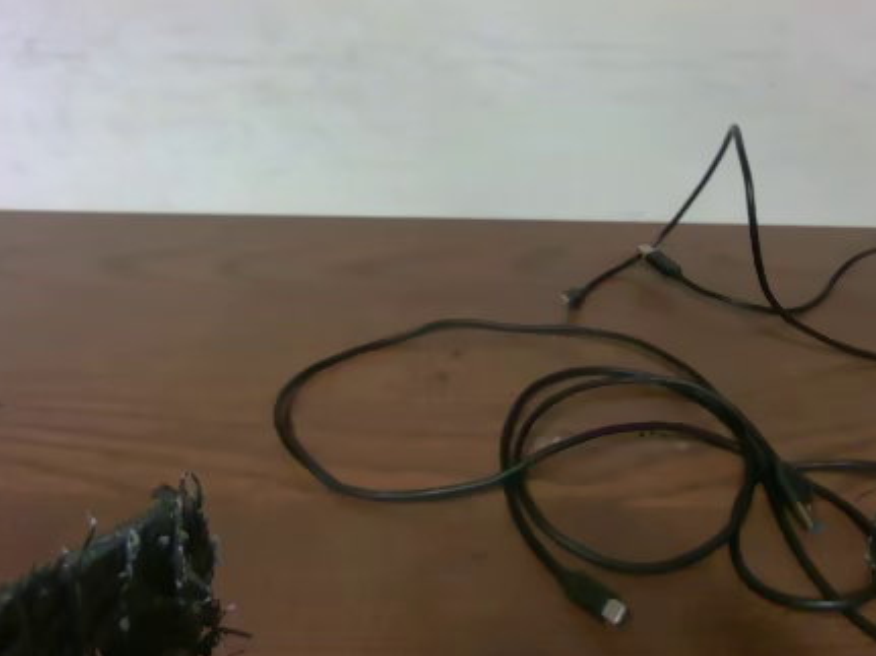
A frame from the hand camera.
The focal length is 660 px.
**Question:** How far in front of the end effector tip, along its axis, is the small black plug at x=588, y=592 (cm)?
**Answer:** 12.5 centimeters.

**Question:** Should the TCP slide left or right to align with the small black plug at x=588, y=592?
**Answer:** Right.

